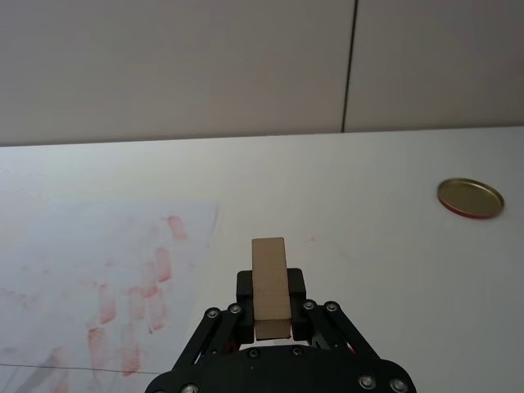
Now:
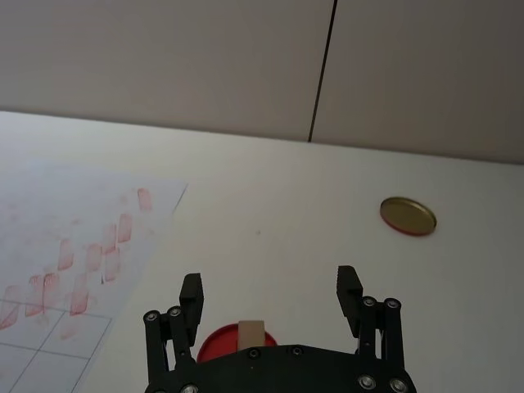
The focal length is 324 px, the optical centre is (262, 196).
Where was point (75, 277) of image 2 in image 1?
[121, 329]
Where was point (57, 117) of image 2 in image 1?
[70, 152]
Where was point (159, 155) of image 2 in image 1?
[182, 175]
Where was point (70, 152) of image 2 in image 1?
[90, 188]
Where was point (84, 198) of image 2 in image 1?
[114, 237]
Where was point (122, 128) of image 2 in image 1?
[138, 152]
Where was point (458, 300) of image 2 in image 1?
out of view
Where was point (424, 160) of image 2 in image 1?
[471, 132]
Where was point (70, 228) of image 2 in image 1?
[105, 273]
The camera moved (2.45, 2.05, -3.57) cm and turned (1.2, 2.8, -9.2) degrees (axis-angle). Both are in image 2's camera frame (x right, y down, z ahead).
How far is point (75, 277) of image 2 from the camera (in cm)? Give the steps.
In image 1: (121, 329)
Lens distortion: small
With the camera's turn undone = (121, 329) rotated by (-1.2, -2.8, 9.2) degrees = (80, 314)
Shift in y = 314 - 277 = 37 px
Pixels from centre = 314 - 196 = 118 px
Depth = (focal length * move down - pixels from centre * move ahead) / shift = (324 * 2.05 - 118 * (-3.57)) / 37 = (664.2 - (-421.26)) / 37 = 1085.46 / 37 = 29.3 cm
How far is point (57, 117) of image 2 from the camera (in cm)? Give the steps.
In image 1: (70, 152)
Lens distortion: small
With the camera's turn undone = (70, 152) rotated by (-1.2, -2.8, 9.2) degrees = (58, 125)
Shift in y = 125 - 117 = 8 px, too small to triangulate
Depth by eye: about 48.4 cm
